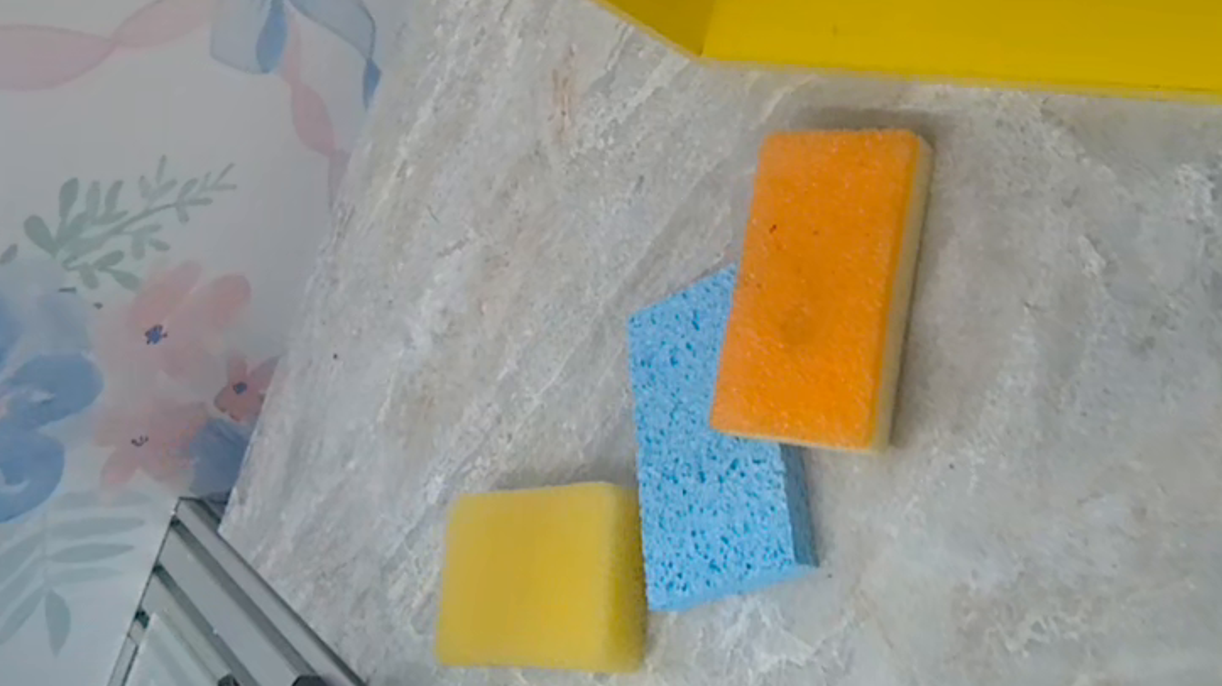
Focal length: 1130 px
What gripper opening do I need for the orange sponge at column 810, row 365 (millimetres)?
70 millimetres

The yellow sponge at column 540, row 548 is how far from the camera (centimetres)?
49.3 centimetres

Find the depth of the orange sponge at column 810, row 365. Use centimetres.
42.2 centimetres

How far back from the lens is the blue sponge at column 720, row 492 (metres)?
0.450 metres

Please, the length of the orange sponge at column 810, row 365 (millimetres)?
115 millimetres

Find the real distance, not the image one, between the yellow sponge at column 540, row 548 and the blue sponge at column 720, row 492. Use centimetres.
9.6 centimetres

